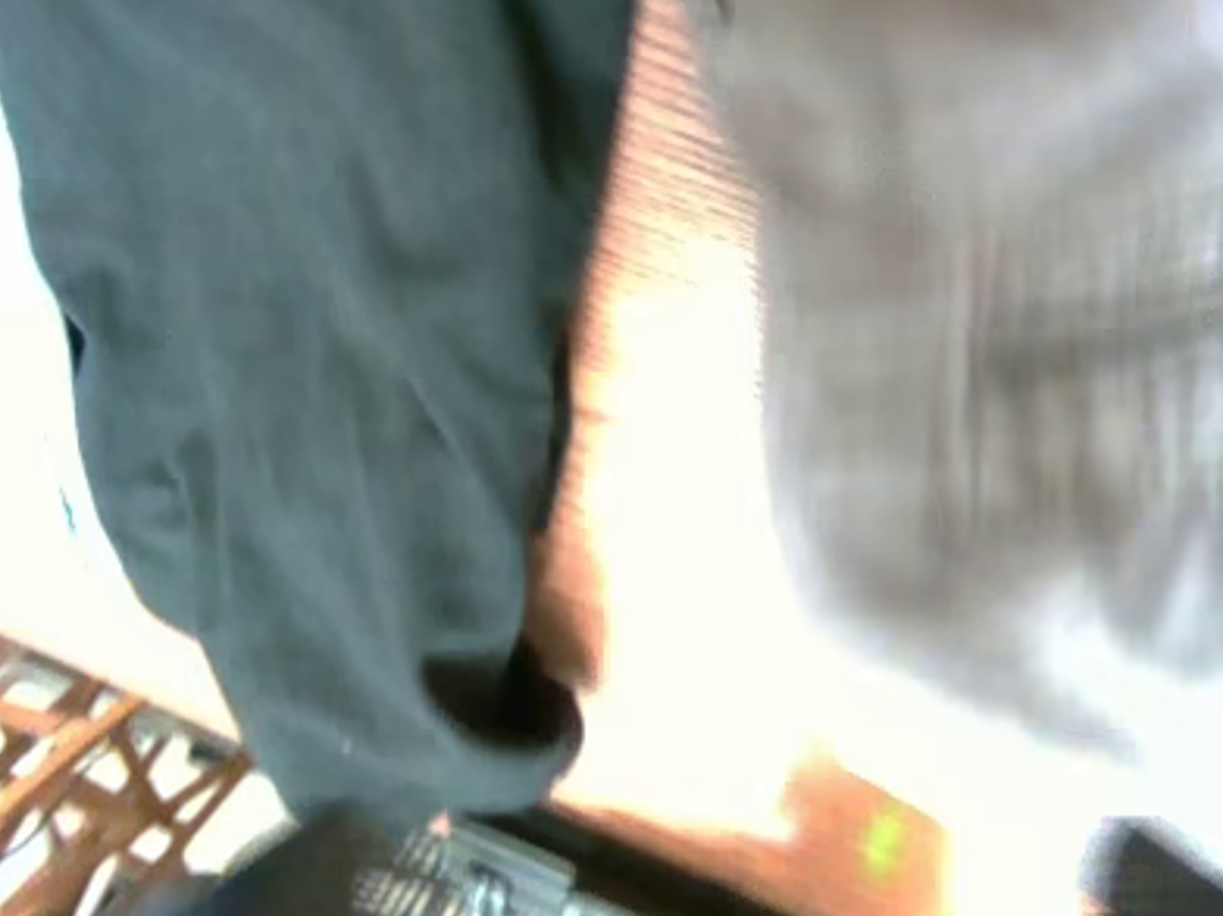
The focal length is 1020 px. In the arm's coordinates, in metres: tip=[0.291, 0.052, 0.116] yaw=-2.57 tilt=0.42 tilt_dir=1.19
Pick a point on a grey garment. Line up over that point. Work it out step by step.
Grey garment: pixel (314, 101)
Where the gripper would land: (965, 276)
Error right in the picture ≈ -0.121 m
Error up in the picture ≈ 0.023 m
Picture right, in the arm's axes = (cos(yaw), sin(yaw)) = (cos(-2.57), sin(-2.57)) = (-0.841, -0.541)
Picture up, in the arm's axes = (-sin(yaw), cos(yaw)) = (0.541, -0.841)
Move = error right × picture right + error up × picture up = -0.121 × (-0.841, -0.541) + 0.023 × (0.541, -0.841) = (0.114, 0.046) m
New position = tip + move = (0.291, 0.052) + (0.114, 0.046) = (0.405, 0.098) m
Length of the move = √(0.114² + 0.046²) = 0.123 m
Lined up before the move (within 0.02 m)? 0.123 ≥ 0.02, so no
